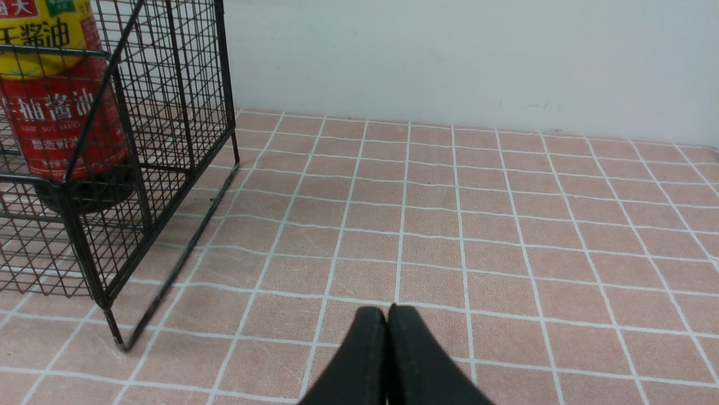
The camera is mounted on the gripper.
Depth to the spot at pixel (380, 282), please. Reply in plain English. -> It's roughly 36.9 cm from the lens.
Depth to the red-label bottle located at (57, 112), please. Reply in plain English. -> It's roughly 30.3 cm from the lens.
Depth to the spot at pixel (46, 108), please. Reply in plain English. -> It's roughly 30.0 cm from the lens.
